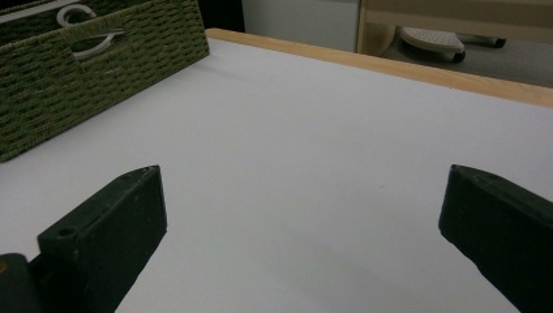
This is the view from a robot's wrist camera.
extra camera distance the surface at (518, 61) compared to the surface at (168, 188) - 126.0 cm
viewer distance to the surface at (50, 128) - 38.6 cm
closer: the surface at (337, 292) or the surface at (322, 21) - the surface at (337, 292)
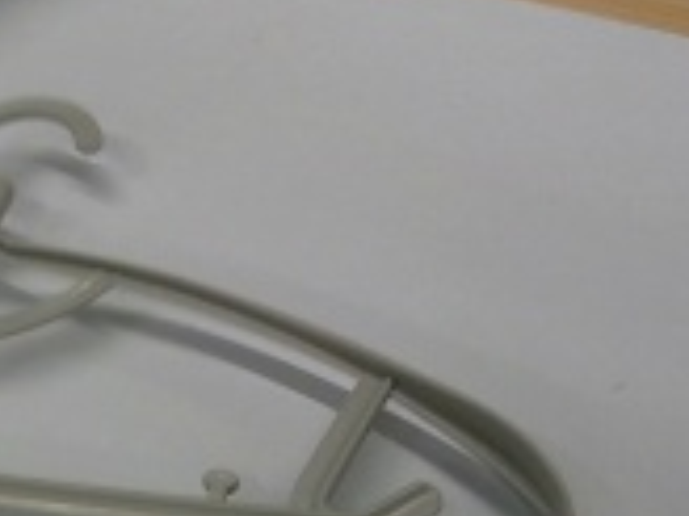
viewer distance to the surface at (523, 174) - 37.0 cm
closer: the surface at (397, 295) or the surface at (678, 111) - the surface at (397, 295)
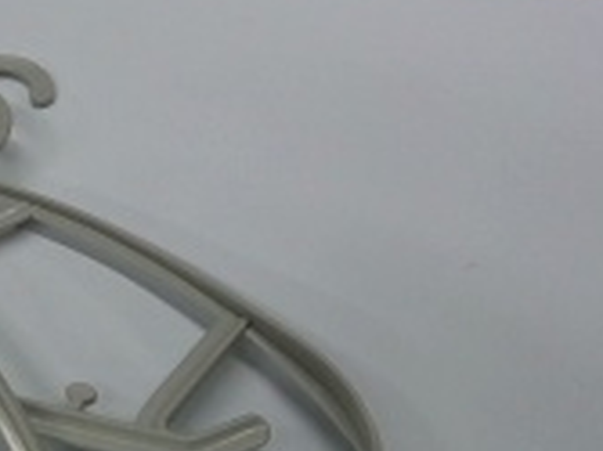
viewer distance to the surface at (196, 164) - 33.1 cm
